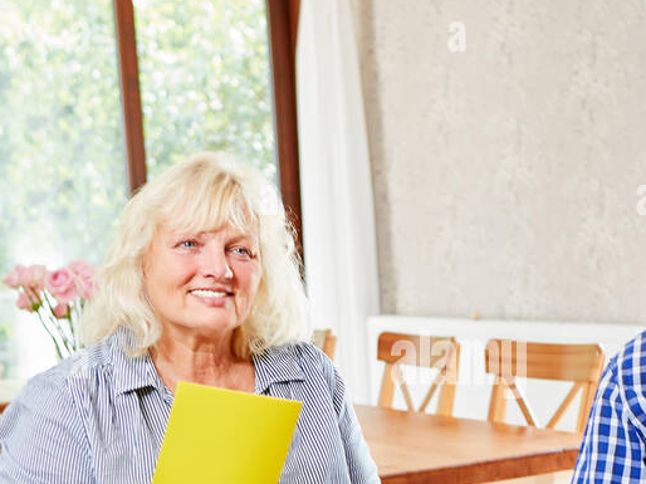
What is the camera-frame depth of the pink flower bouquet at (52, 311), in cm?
354.3
